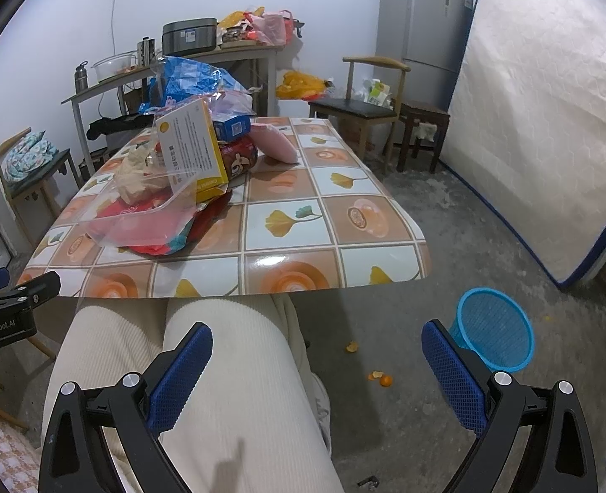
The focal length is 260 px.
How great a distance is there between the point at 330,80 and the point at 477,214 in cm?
174.5

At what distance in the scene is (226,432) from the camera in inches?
6.17

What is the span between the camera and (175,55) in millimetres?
848

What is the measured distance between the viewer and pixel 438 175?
1553 millimetres

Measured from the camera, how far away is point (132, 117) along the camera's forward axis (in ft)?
3.736

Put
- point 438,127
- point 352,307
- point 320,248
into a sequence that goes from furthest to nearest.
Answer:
1. point 438,127
2. point 352,307
3. point 320,248

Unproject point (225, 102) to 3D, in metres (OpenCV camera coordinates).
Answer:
(-0.113, -0.204, 0.317)

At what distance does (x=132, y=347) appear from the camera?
22.8 cm

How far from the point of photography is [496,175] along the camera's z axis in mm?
1198

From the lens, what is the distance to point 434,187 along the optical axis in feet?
4.644

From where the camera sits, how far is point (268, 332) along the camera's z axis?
24.7 centimetres

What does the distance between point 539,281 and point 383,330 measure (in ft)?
2.971

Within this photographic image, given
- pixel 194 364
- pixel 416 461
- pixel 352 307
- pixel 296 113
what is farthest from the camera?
pixel 296 113

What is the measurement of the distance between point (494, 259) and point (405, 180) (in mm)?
729

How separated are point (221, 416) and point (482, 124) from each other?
6.200ft

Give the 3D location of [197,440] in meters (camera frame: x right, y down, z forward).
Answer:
(-0.086, 0.150, 0.149)

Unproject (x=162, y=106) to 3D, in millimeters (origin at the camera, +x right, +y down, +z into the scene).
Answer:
(-243, -238, 347)

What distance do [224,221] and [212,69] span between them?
29.2 centimetres

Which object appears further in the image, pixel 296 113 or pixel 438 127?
pixel 296 113

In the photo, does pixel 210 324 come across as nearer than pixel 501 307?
Yes

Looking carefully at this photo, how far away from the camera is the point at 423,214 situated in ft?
3.900

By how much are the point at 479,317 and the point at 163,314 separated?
0.749m

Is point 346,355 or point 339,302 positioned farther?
point 339,302
